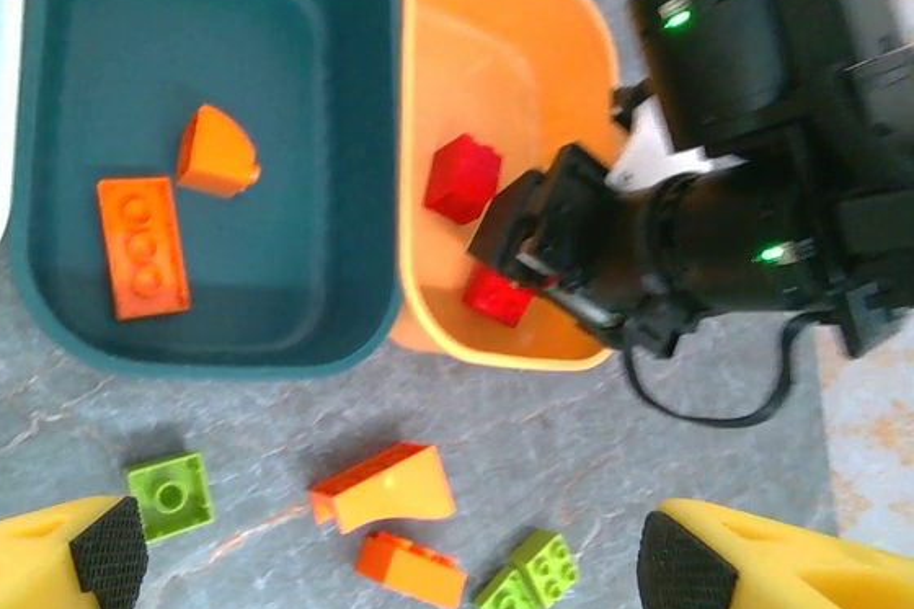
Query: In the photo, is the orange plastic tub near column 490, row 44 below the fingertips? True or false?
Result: False.
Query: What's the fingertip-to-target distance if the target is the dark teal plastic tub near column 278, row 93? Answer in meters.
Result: 0.307 m.
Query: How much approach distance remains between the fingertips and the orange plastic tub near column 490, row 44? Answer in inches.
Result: 15.8 in.
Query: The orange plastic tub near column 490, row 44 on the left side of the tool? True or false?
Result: False.
